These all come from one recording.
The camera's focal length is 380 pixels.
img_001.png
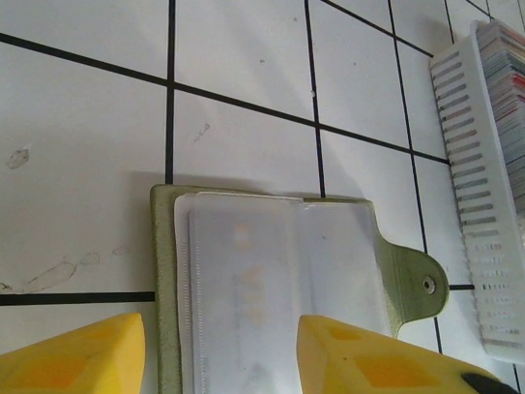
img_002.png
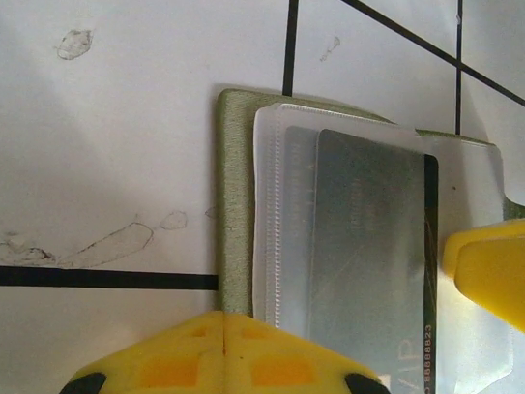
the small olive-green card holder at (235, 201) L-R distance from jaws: right: 0.004 metres
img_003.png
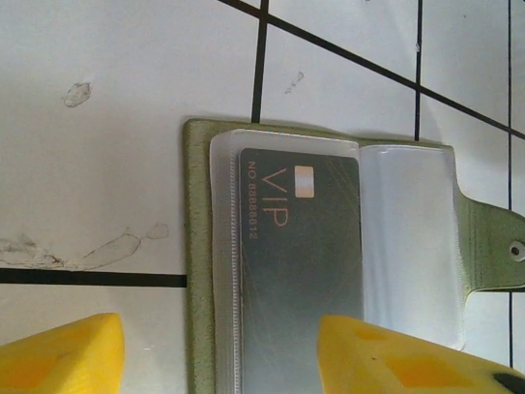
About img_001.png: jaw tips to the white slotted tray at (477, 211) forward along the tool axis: 0.181 metres
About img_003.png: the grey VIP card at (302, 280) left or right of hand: right
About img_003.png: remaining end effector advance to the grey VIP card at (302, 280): 0.036 metres
